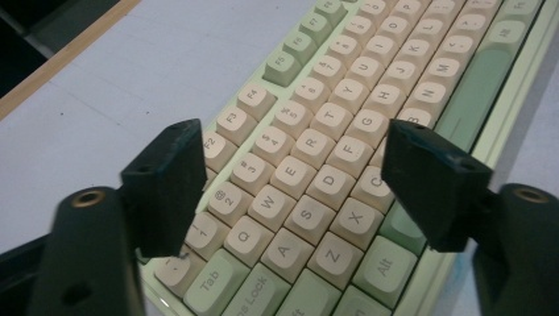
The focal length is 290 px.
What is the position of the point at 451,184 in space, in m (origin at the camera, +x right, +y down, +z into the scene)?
(0.044, 0.007, 0.072)

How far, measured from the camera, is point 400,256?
111 millimetres

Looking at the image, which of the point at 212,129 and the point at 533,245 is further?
the point at 212,129

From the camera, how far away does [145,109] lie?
0.807 ft

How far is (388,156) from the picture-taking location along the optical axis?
0.335ft

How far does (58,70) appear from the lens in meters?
0.34

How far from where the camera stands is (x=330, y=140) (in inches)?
5.74

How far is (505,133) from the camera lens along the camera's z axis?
13.3cm

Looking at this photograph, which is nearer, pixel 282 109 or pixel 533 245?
pixel 533 245

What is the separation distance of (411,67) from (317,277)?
0.390 ft

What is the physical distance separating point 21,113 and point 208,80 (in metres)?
0.21

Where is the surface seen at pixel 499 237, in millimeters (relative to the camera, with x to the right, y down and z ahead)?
(49, 18, 63)

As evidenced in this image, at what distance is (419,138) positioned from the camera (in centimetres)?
8.7

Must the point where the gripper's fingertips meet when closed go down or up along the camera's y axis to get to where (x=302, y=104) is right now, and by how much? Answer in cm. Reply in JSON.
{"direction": "up", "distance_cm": 2.5}

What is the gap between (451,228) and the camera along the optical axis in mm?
74

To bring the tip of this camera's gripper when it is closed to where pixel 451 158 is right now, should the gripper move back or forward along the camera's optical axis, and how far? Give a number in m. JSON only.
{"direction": "back", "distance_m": 0.032}

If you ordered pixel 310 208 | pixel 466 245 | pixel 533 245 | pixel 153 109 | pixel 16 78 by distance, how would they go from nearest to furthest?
pixel 533 245, pixel 466 245, pixel 310 208, pixel 153 109, pixel 16 78

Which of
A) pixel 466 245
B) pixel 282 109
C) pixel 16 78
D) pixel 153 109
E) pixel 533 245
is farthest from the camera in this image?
pixel 16 78

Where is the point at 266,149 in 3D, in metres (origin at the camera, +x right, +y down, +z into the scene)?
(-0.006, -0.005, 0.146)

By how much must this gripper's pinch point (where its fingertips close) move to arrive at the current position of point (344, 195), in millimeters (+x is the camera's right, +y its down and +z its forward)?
(25, 22, 23)

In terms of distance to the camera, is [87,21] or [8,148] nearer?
[8,148]

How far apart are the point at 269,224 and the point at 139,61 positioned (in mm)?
247

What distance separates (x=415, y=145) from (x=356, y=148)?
0.05 meters

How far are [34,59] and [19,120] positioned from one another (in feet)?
4.48

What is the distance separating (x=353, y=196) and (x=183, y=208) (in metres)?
0.08

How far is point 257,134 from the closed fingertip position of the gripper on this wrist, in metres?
0.05

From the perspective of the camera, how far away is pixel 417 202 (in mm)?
87
